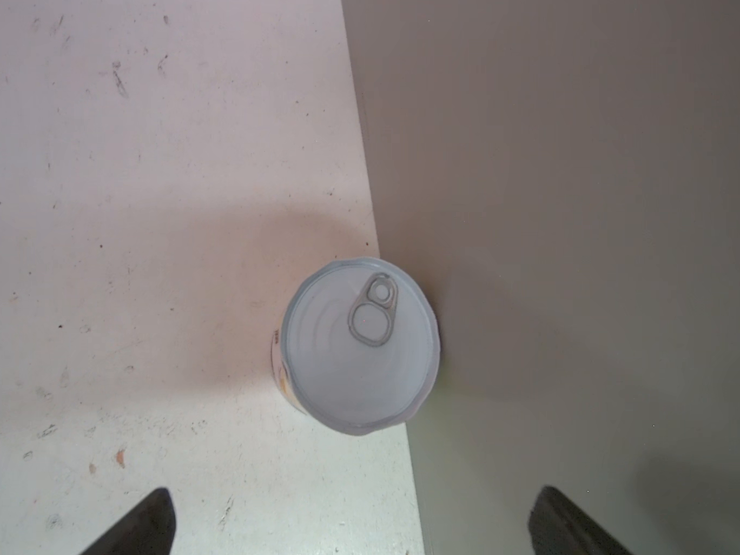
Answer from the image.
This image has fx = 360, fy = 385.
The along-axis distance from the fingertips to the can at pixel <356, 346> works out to 3.0 inches.
